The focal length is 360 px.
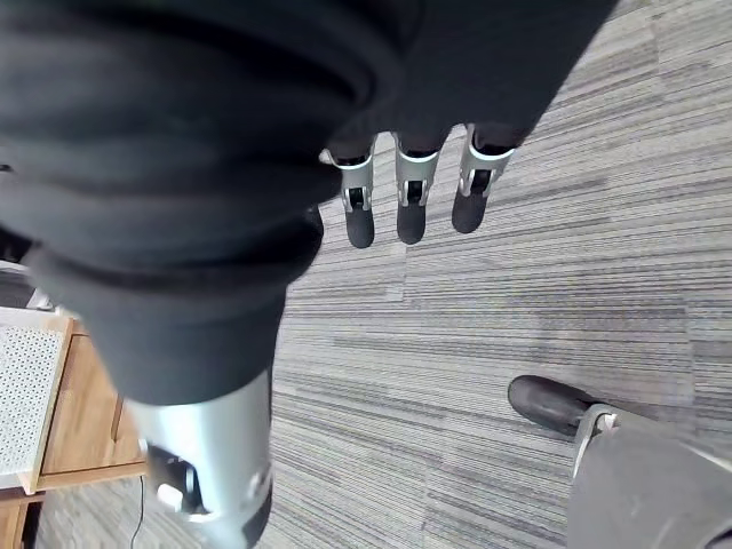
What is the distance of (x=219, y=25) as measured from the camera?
43 millimetres

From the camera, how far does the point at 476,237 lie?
644mm

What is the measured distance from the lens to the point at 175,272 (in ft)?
0.19

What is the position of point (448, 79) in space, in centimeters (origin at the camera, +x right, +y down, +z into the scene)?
(1.9, -4.1, 7.0)

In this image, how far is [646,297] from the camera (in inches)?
19.12

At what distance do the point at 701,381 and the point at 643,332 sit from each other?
0.08 meters

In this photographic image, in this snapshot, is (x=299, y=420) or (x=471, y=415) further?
(x=299, y=420)

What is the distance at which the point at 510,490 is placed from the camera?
54.5cm

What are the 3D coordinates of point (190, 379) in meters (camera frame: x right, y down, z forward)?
(-0.031, 0.017, 0.071)

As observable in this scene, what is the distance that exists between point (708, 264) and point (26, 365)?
1269 millimetres

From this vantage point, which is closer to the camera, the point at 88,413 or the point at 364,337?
the point at 364,337

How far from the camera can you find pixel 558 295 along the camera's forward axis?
21.62 inches

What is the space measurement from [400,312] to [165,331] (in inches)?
26.11

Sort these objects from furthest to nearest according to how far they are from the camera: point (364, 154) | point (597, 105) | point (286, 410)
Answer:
point (286, 410)
point (597, 105)
point (364, 154)

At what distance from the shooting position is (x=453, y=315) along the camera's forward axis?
64.4cm

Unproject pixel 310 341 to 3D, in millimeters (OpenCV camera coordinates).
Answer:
(-91, 117, 854)

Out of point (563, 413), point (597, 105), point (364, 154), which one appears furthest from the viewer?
point (597, 105)

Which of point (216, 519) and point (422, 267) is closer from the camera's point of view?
point (216, 519)

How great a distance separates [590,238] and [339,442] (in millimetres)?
587

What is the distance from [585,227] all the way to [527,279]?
109 millimetres

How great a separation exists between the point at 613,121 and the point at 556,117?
3.30 inches

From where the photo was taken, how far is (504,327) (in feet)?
1.93

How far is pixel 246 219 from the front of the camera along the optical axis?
2.18 inches
